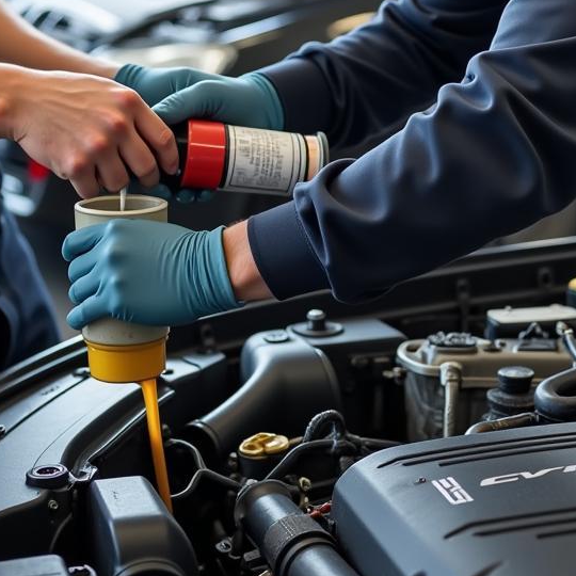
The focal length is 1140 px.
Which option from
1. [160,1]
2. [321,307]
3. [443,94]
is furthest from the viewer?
[160,1]

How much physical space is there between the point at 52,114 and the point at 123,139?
0.09m

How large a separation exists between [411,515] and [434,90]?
97 centimetres

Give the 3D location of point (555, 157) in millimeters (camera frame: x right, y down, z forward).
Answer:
(263, -128, 1103)

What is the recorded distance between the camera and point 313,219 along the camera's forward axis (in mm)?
1120

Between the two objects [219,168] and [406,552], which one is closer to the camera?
[406,552]

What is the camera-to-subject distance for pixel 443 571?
34.3 inches

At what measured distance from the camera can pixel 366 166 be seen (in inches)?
43.7

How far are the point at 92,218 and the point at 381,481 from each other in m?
0.44

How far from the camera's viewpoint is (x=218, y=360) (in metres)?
1.46

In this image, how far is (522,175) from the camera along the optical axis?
3.54 ft

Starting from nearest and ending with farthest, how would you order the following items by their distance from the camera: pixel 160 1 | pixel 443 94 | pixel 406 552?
pixel 406 552
pixel 443 94
pixel 160 1

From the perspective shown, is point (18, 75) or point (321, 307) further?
point (321, 307)

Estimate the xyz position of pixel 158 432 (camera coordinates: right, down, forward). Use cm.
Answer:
(-14, 15, 123)

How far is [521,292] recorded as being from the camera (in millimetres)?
1648

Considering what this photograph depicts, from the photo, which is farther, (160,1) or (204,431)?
(160,1)

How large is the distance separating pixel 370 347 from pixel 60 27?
229 centimetres

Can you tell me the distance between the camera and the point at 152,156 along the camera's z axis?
1286mm

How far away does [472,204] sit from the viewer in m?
1.08

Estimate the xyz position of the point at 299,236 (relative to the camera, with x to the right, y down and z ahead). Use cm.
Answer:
(1, -5, 114)

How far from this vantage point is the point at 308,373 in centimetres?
138

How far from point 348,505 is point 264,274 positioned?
0.88ft

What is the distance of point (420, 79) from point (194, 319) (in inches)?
28.4
